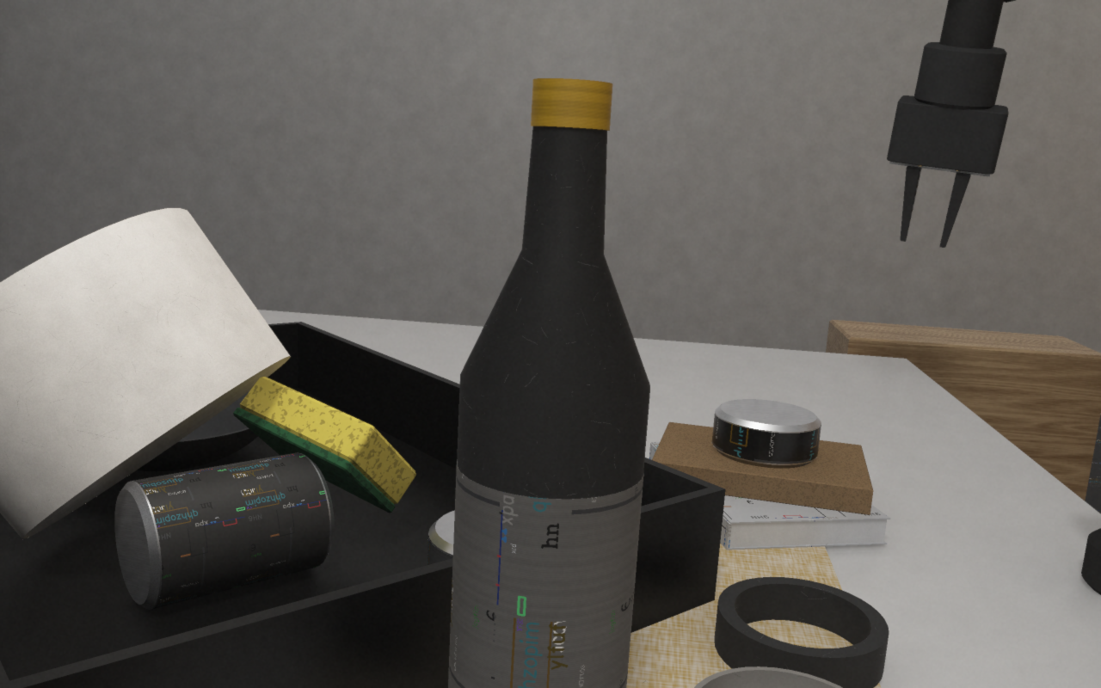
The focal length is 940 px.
Q1. How far is the surface at column 442, row 618 from where the picture was taken?
A1. About 46.0 cm from the camera.

Q2. Find the depth of the sponge near column 328, row 442.
A2. The camera is 58.1 cm from the sponge near column 328, row 442.

Q3. Check whether the bottle near column 551, row 434 lies at a greater depth than the can near column 766, row 433. True or false?
A3. False

Q4. Tell me the distance from the viewpoint to the surface at column 116, row 215.
A4. Around 398.4 cm.

Q5. Find the depth of the surface at column 934, row 311.
A5. 396.2 cm, roughly.

Q6. Which is closer to the camera if you compare the surface at column 129, row 119 and the surface at column 193, row 654?
A6. I'd say the surface at column 193, row 654.

Q7. how far away is the surface at column 138, row 532 from the camera in this shot
A7. Close to 52.6 cm.

Q8. What's the distance from my viewpoint to the surface at column 338, row 437?
A8. That's 58.1 cm.

